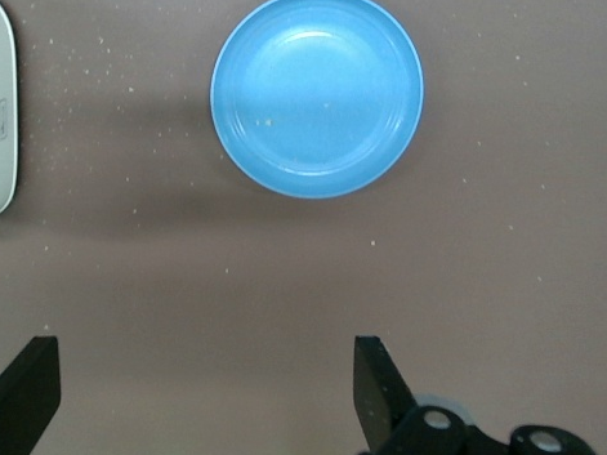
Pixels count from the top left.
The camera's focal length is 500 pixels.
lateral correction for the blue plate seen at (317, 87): right
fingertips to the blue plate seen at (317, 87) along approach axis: 329 millimetres
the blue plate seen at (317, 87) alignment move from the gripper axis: right 84 millimetres; up 102 millimetres
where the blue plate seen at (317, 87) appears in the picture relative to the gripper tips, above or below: above
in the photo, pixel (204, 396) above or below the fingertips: below
